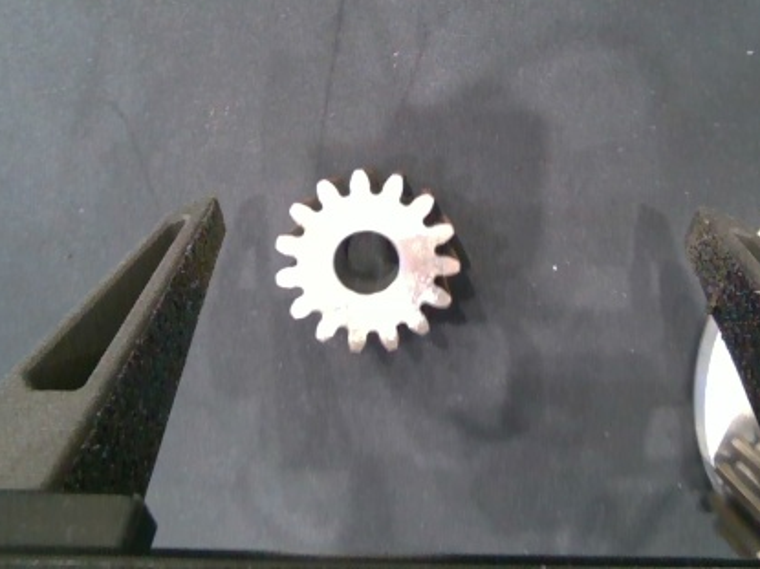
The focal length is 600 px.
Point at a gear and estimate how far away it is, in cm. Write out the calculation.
Location: (372, 211)
Edges: (368, 174), (368, 337)
Size in the image = 337 - 174 = 163 px
Actual size ≈ 3.8 cm
Depth = focal length · actual size / size in the image = 600 · 3.8 / 163 = 14.0 cm
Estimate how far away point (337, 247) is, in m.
0.141
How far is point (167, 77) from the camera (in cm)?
15.6
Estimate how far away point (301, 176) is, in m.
0.159
